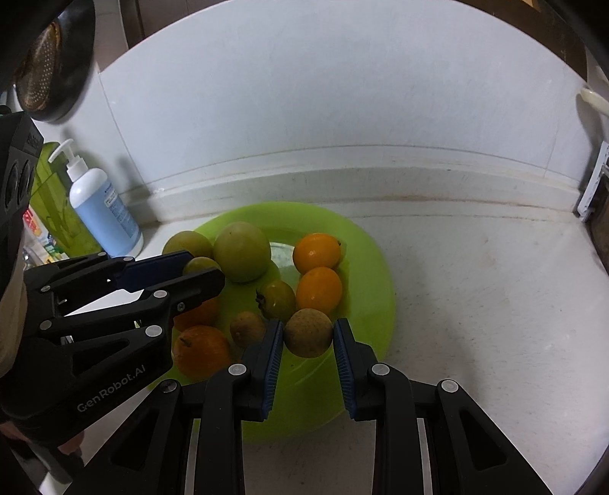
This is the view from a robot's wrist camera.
Which is closer to the camera if you compare the surface at (404, 125) and the surface at (261, 304)? Use a full sentence.
In this photo, of the surface at (404, 125) and the surface at (261, 304), the one closer to the camera is the surface at (261, 304).
Camera-wise, the surface at (290, 289) or the surface at (378, 152), which is closer? Use a full sentence.
Weighing the surface at (290, 289) against the surface at (378, 152) for camera distance, the nearer is the surface at (290, 289).
Please give distance of the surface at (499, 246) from the surface at (378, 152). Use a full sentence.
From the surface at (499, 246) to the surface at (378, 152) it is 17.1cm.
What is the Euclidean distance between the surface at (290, 289) and the surface at (261, 304)? Use a full sentence.
The real-world distance between the surface at (290, 289) and the surface at (261, 304) is approximately 2.3cm.
Estimate how far from the lens the surface at (382, 205) is. Use a full sentence.
The camera depth at the surface at (382, 205) is 25.5cm.
From the camera, how far is the surface at (499, 246)? Use a full sentence.
Measured from the camera, the surface at (499, 246) is 19.3cm away.
what depth is the surface at (256, 208) at
Use a full sentence.
The surface at (256, 208) has a depth from the camera of 24.3cm.
